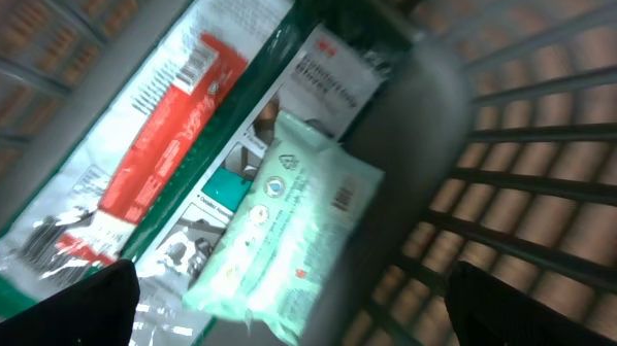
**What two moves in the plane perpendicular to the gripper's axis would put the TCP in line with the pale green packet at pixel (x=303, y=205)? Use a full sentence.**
In the gripper's own frame, pointing the fingers straight at the pale green packet at pixel (x=303, y=205) calls for a shift of 0.010 meters to the right and 0.049 meters down.

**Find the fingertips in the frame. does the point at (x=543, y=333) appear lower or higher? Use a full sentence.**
The point at (x=543, y=333) is lower in the frame.

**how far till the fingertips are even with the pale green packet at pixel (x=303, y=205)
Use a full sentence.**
Moving straight along its axis, the tool tip reaches the level of the pale green packet after 0.111 meters.

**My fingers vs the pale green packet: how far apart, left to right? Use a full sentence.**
The left/right displacement of the pale green packet relative to the tool tip is 0.010 meters to the right.

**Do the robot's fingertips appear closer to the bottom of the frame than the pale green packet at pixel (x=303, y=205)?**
Yes.

